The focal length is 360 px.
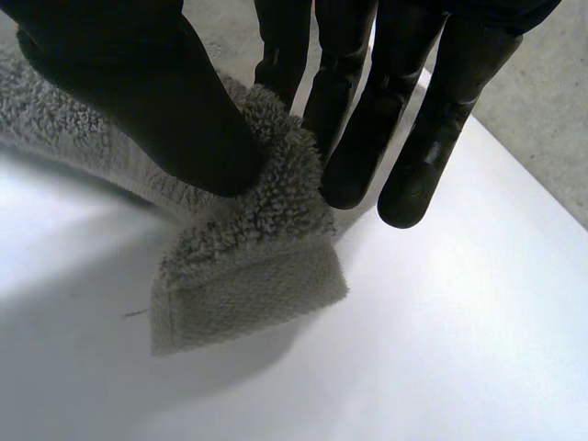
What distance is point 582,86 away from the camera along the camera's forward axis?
0.483 meters

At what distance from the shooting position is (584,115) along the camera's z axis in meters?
0.493

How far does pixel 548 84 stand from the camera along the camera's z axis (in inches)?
19.82

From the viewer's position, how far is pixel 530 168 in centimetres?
55.2

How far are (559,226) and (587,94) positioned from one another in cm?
18.3

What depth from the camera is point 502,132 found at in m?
0.558

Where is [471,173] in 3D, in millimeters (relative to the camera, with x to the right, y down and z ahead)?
(229, -56, 455)

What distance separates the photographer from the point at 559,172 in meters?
0.533

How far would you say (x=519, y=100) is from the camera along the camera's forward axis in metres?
0.530

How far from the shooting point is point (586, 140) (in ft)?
1.643

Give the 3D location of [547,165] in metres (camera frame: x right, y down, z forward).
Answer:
(0.386, -0.078, 0.539)

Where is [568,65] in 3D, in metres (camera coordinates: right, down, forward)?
(0.375, -0.205, 0.484)

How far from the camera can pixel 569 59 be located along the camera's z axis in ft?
1.579
